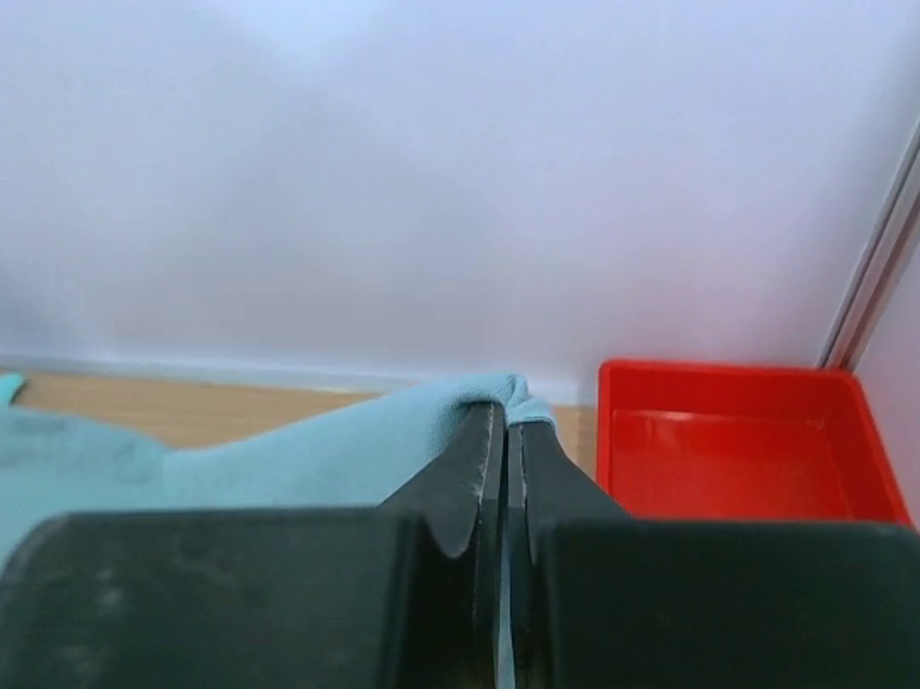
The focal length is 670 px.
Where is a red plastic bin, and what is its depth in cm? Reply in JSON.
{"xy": [703, 442], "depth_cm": 77.6}
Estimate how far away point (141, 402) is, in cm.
84.1
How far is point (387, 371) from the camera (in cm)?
86.0
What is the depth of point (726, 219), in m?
0.67
